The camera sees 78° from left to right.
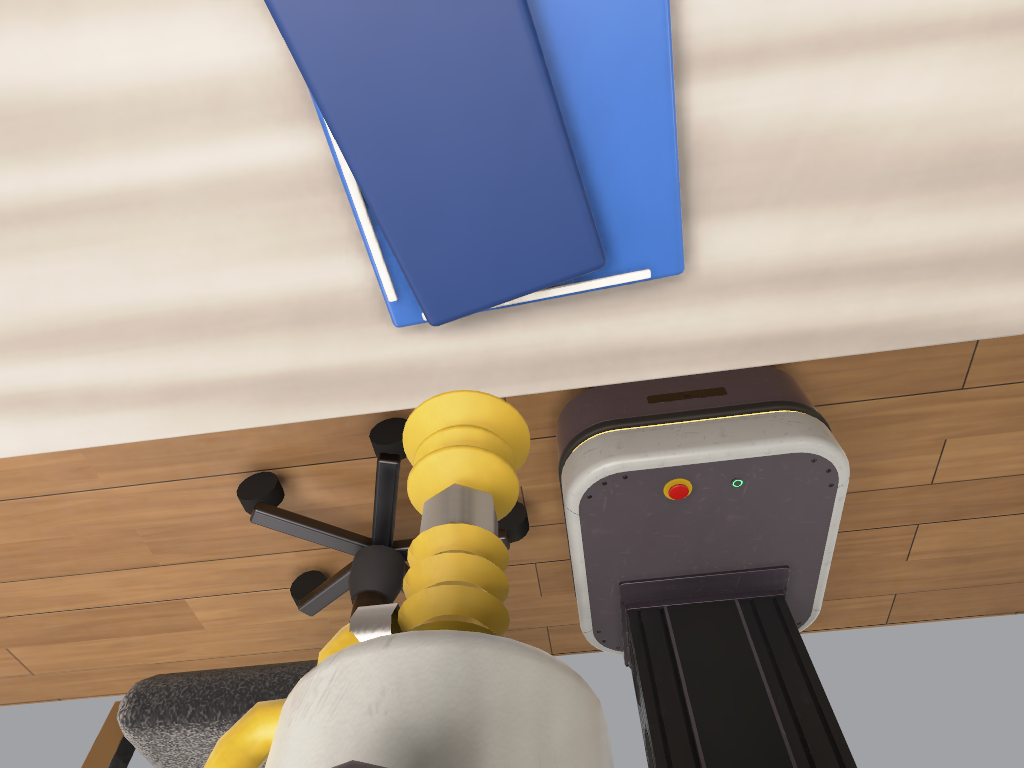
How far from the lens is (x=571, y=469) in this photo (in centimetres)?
108.5

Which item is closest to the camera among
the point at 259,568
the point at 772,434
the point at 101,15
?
the point at 101,15

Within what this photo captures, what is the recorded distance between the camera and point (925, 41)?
22.7 cm

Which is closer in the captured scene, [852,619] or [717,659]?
[717,659]

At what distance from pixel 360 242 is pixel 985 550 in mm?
1808

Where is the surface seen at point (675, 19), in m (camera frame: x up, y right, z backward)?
(0.128, 0.058, -0.222)

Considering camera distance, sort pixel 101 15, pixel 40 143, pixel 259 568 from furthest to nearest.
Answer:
1. pixel 259 568
2. pixel 40 143
3. pixel 101 15

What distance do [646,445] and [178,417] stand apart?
0.825 metres

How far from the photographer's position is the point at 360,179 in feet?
0.769

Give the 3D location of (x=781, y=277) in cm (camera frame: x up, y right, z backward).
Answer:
(4.7, 11.9, -28.0)

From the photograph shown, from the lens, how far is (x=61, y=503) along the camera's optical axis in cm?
141.0

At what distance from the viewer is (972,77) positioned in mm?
234

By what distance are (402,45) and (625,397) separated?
98.4cm

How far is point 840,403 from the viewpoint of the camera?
4.171 feet

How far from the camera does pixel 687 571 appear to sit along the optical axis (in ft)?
3.863

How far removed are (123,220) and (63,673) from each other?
2089mm

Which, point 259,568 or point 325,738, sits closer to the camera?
point 325,738

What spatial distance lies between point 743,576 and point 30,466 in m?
1.478

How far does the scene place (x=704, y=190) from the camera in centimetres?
25.7

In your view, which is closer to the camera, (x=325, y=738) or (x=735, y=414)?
(x=325, y=738)

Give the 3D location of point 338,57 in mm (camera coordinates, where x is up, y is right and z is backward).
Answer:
(109, -58, -212)

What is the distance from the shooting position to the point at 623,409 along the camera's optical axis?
1126mm

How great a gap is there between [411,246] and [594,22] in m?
0.102
